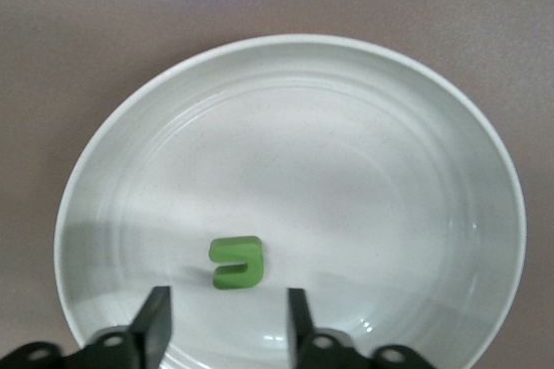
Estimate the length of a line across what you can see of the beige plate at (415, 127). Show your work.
Real size ≈ 18.8 cm
Edges: (54, 254), (519, 185)
Apparent size = sqrt((519 - 54)^2 + (254 - 185)^2) = 470 px
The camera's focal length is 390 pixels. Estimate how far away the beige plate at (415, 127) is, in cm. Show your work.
Distance from the camera = focal length * real size / apparent size = 390 * 18.8 / 470 = 15.6 cm
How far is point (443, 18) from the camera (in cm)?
15.8
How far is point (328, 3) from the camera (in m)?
0.155
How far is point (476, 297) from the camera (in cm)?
18.0
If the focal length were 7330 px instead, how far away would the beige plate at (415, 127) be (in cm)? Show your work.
Distance from the camera = focal length * real size / apparent size = 7330 * 18.8 / 470 = 293.2 cm
